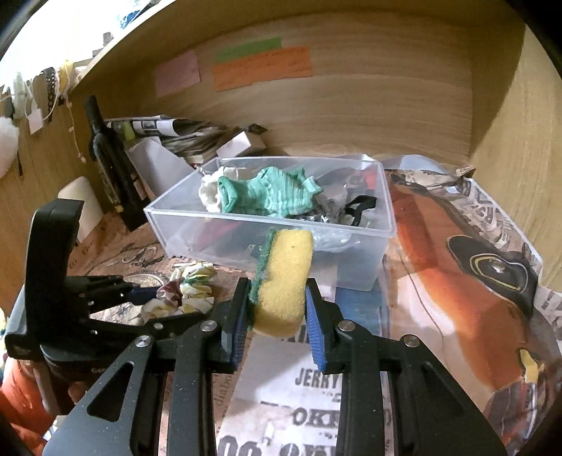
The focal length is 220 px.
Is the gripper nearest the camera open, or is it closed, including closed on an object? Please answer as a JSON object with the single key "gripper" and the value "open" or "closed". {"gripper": "closed"}
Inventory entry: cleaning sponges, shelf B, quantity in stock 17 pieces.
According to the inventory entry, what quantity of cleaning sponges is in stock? 17 pieces
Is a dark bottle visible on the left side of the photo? Yes, it is.
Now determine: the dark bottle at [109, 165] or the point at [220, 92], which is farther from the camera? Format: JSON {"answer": "point at [220, 92]"}
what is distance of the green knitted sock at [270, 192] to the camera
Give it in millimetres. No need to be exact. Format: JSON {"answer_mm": 225}
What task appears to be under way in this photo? Placing items into a clear bin
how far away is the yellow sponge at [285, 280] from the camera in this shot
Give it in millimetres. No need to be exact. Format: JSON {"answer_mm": 110}
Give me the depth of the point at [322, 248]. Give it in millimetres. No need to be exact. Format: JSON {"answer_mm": 171}
